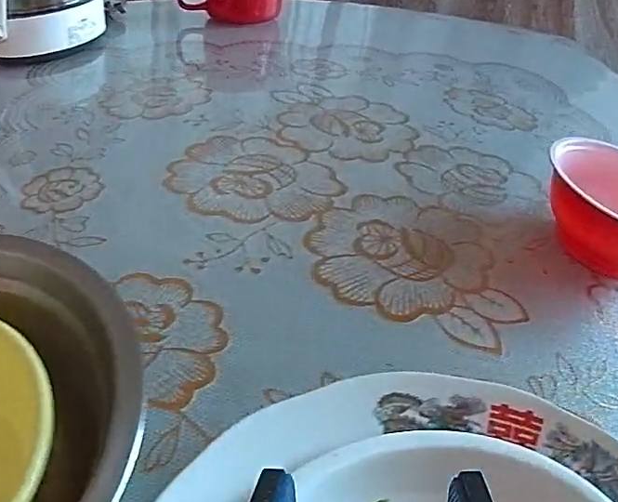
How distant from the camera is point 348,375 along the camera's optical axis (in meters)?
0.249

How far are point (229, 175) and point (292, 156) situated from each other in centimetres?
5.2

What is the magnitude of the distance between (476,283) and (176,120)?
25.6cm

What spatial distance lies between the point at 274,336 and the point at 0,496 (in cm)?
14.2

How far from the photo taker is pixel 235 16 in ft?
2.038

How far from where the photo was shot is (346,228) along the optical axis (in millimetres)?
336

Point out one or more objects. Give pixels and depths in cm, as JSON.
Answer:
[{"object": "steel basin", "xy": [95, 319], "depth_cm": 19.5}]

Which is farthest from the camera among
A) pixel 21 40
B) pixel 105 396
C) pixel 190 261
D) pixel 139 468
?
pixel 21 40

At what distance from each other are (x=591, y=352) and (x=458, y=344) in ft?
0.255

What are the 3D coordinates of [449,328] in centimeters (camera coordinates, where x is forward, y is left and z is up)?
(27.9, -7.0, -3.8)

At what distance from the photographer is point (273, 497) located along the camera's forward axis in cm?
10.4

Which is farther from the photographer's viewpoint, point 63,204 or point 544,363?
point 63,204

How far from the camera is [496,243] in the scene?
1.125 ft

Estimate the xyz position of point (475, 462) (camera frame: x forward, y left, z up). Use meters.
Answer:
(0.177, -0.056, -0.071)

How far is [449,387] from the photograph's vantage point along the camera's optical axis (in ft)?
0.645

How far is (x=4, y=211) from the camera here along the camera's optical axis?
322 mm

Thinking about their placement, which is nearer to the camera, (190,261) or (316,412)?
(316,412)

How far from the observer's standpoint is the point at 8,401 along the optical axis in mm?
192
